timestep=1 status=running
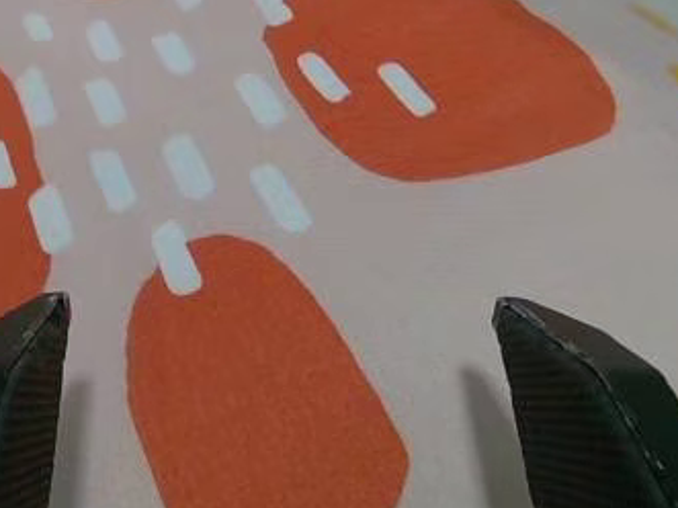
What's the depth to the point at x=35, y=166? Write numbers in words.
Seventeen centimetres
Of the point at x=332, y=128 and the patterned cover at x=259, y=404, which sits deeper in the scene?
The point at x=332, y=128
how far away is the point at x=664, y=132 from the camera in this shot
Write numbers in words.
Seventeen centimetres
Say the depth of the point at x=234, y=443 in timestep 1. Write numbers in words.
Thirteen centimetres
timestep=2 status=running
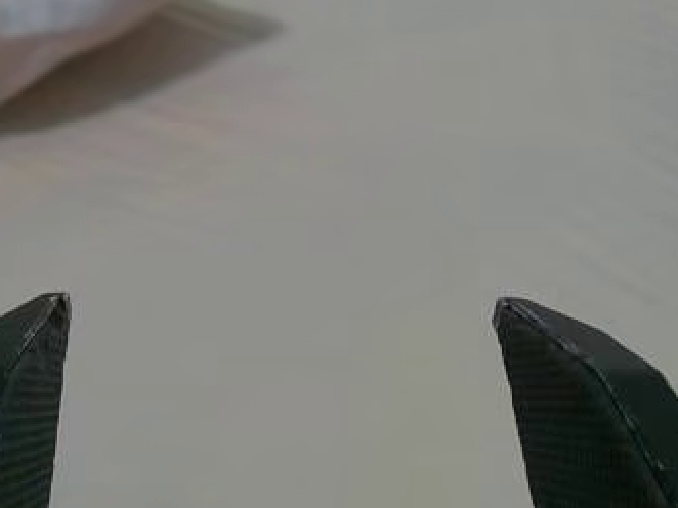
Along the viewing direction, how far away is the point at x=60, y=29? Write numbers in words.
Thirty-one centimetres
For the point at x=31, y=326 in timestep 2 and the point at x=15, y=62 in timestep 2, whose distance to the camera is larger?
The point at x=15, y=62 in timestep 2
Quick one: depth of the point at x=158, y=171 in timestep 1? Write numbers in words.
Seventeen centimetres
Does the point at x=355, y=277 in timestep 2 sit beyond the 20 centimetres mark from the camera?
Yes
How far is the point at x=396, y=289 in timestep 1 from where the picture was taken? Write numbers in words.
Fifteen centimetres
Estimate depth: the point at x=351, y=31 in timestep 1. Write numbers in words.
Nineteen centimetres
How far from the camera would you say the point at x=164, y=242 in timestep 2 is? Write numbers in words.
Thirty-three centimetres
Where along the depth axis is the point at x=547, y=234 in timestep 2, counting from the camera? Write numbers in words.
Thirty-nine centimetres
